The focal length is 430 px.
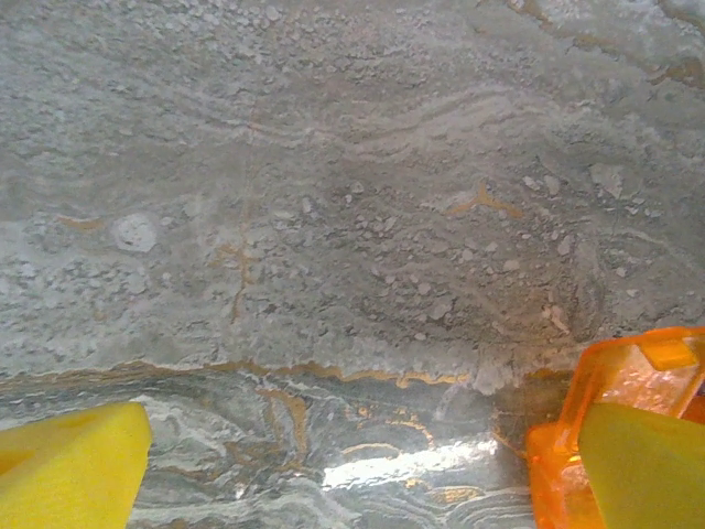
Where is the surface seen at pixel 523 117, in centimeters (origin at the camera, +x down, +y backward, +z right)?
(-3.9, -11.3, 4.3)

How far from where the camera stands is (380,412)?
121 millimetres

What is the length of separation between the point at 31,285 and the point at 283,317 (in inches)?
2.60

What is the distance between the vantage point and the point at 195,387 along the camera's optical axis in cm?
11.7

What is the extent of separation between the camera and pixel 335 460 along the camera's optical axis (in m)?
0.122

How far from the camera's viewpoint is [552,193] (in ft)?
0.379

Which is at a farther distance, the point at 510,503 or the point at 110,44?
the point at 510,503

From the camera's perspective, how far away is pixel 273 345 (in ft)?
0.384

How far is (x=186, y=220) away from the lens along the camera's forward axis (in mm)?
111

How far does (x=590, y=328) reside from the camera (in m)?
0.121

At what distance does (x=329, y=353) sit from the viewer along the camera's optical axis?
0.118 m

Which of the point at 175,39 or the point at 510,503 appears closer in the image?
the point at 175,39

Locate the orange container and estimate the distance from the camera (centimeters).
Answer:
(630, 377), 9.7 centimeters

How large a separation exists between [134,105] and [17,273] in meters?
0.054

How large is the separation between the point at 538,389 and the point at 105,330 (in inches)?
4.74

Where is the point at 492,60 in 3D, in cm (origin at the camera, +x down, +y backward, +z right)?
(-5.3, -11.0, 3.5)

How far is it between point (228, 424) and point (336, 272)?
5.2cm
